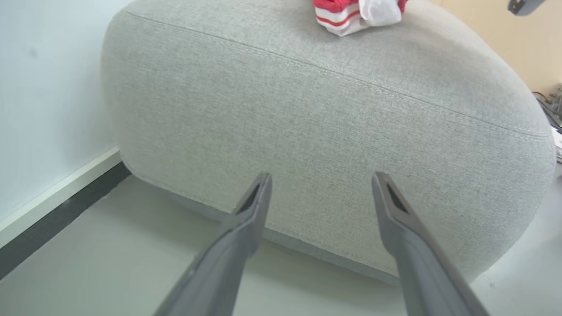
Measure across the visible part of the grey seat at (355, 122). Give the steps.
Actual size ~ 48.3 cm
Edges: (107, 32), (545, 191)
Size in the image = sqrt((545 - 107)**2 + (191 - 32)**2) = 466 px
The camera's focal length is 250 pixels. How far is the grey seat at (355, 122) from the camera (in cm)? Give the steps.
Depth = focal length * actual size / size in the image = 250 * 48.3 / 466 = 25.9 cm
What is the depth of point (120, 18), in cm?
25.6
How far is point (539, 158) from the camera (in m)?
0.23
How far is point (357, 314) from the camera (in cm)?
36.9
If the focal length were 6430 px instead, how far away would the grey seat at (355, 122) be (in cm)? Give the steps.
Depth = focal length * actual size / size in the image = 6430 * 48.3 / 466 = 666.5 cm
